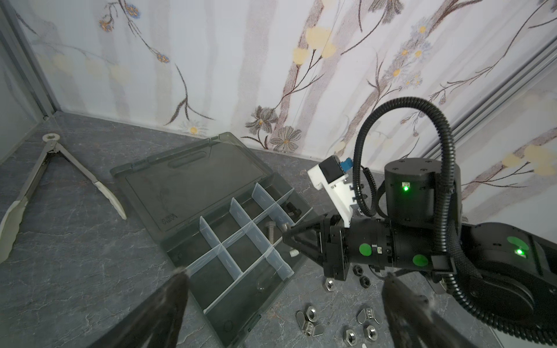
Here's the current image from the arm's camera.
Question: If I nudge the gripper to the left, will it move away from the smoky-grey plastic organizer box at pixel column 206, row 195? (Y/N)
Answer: N

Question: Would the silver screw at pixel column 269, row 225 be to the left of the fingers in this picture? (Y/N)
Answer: Y

